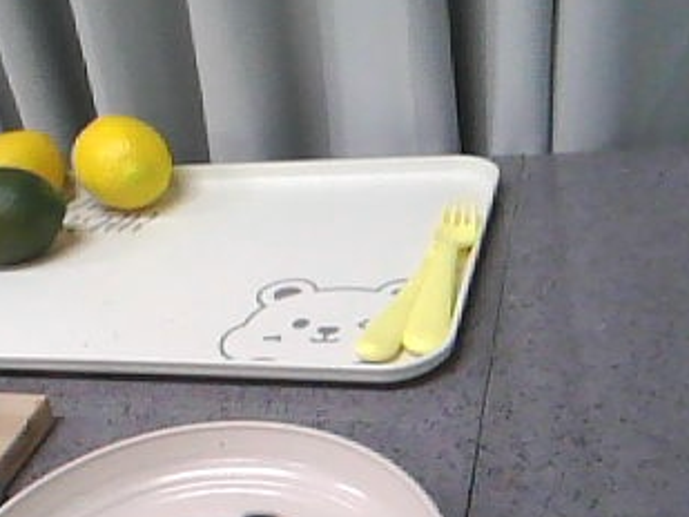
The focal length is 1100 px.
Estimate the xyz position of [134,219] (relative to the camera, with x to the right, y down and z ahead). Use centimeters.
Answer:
(-14.5, -2.7, 75.3)

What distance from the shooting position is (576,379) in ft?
1.72

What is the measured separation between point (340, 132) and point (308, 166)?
5.8 cm

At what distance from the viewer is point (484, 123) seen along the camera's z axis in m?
0.79

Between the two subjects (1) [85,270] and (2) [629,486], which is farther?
(1) [85,270]

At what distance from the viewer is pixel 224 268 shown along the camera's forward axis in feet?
2.18

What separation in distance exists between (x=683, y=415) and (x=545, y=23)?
13.08 inches

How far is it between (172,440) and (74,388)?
11.5cm

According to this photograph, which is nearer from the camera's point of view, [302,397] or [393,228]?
[302,397]

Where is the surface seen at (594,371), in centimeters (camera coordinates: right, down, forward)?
(11.5, 5.3, 52.8)

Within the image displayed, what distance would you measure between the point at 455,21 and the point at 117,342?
0.33 metres

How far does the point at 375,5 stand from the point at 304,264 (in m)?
0.20

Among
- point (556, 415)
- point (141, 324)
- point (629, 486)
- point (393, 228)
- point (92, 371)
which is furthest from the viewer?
point (393, 228)

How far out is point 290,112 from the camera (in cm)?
82.5

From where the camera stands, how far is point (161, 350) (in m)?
0.59

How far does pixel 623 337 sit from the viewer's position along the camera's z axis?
1.806 ft

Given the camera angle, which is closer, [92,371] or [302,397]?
[302,397]

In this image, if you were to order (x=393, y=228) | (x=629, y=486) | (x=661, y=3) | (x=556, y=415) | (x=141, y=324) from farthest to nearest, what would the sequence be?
(x=661, y=3), (x=393, y=228), (x=141, y=324), (x=556, y=415), (x=629, y=486)

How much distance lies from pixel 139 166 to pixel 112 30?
0.472ft

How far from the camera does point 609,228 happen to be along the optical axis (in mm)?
657

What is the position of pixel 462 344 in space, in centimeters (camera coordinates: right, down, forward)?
(5.9, 4.3, 56.3)

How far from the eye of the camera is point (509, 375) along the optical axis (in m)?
0.53

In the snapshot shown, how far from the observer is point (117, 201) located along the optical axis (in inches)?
29.12
